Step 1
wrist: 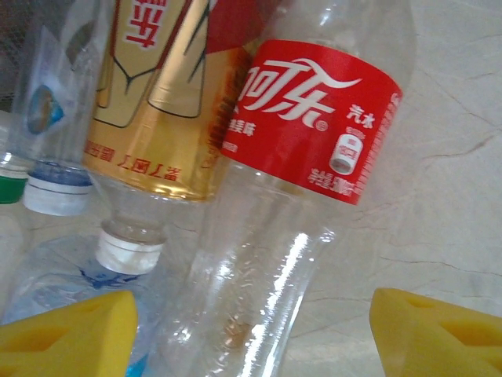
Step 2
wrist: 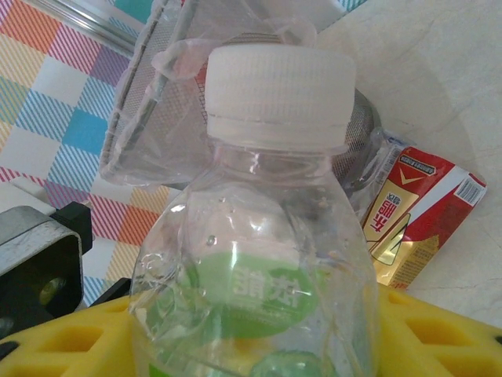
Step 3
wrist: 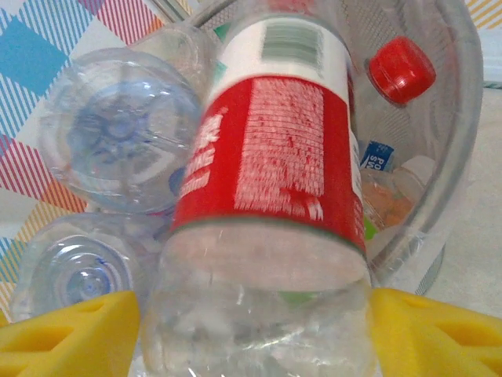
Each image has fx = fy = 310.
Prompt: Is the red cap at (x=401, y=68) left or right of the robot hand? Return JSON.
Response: {"estimate": "right"}

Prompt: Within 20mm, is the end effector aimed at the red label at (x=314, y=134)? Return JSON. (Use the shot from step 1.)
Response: {"estimate": false}

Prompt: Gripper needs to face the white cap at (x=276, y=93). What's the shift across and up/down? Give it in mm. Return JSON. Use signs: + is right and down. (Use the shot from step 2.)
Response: {"right_mm": 6, "down_mm": -60}

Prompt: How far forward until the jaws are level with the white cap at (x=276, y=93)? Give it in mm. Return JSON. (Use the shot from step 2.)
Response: {"estimate_mm": 11}

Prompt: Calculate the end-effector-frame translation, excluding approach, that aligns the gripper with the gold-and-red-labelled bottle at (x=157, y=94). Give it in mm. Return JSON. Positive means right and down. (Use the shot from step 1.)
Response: {"right_mm": -36, "down_mm": -53}

